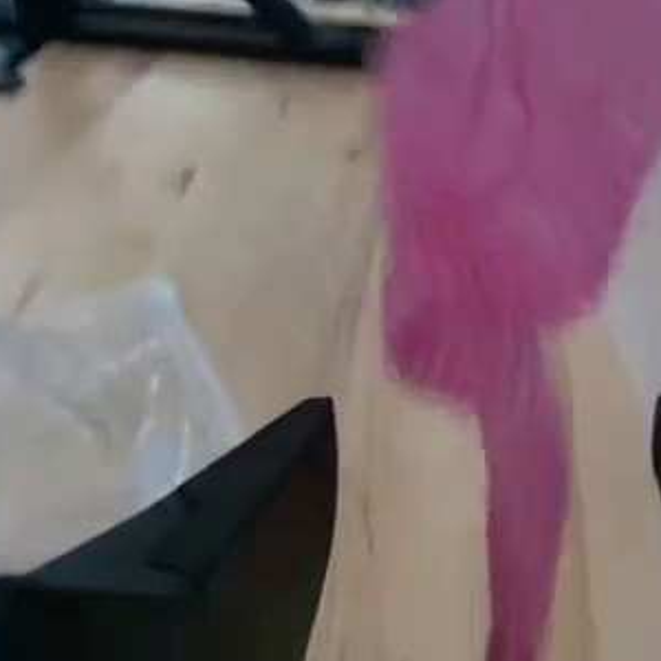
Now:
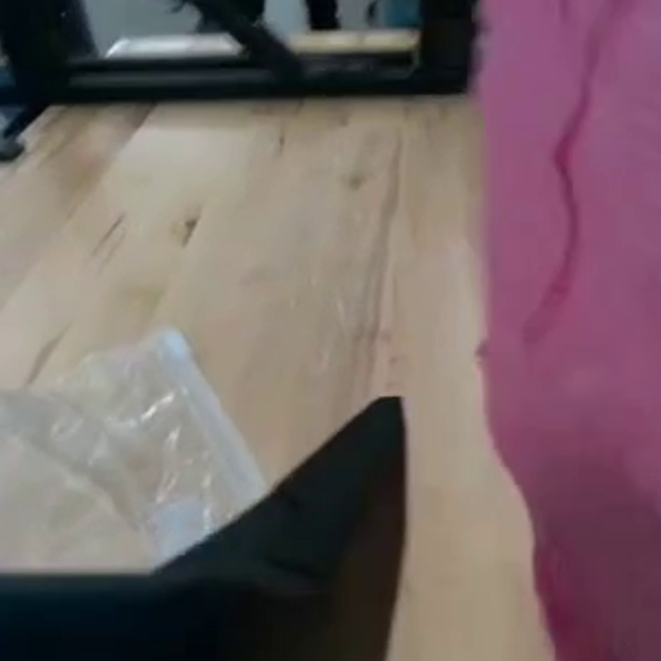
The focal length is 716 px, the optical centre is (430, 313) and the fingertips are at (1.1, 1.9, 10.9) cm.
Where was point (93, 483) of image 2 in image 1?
[79, 415]
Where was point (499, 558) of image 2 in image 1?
[466, 520]
